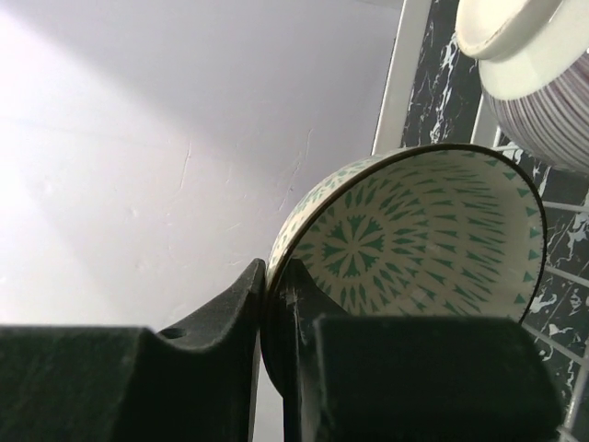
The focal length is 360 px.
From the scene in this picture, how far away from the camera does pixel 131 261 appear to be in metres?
0.704

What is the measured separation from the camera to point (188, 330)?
7.4 cm

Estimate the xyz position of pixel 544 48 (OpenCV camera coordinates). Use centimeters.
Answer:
(7.3, -5.1, 10.5)

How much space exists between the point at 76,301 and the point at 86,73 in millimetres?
437

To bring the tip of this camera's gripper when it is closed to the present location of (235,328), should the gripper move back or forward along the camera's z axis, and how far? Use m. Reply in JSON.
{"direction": "back", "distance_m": 0.070}

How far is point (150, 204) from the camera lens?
67.6 cm

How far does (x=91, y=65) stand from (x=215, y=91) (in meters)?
0.213

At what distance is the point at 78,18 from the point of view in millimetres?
589

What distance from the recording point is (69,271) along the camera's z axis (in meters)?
0.707

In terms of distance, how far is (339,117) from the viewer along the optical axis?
0.643 m

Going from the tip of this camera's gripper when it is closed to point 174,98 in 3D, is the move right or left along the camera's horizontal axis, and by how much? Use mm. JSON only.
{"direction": "left", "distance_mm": 202}

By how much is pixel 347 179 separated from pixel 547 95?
0.219 feet

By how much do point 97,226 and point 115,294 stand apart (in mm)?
141

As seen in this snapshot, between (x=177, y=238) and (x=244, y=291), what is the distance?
0.629 meters

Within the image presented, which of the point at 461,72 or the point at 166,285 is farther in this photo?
the point at 166,285

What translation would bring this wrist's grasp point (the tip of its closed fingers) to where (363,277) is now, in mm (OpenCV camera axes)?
(42, 10, 34)

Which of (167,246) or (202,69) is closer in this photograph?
(202,69)

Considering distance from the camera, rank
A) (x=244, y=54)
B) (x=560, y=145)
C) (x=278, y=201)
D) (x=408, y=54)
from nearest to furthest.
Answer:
(x=560, y=145) < (x=408, y=54) < (x=244, y=54) < (x=278, y=201)

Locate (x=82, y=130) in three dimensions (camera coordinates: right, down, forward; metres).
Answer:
(-0.377, -0.167, 0.636)

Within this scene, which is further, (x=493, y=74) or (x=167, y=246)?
(x=167, y=246)

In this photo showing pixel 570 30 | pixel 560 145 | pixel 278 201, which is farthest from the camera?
pixel 278 201

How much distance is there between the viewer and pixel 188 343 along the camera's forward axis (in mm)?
61

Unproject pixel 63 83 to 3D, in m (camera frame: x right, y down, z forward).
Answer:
(-0.397, -0.242, 0.615)

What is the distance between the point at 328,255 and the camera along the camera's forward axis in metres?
0.175

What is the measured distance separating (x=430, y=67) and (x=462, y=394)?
47.2 centimetres

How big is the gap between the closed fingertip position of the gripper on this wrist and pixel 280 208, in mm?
539

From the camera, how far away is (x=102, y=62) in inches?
23.94
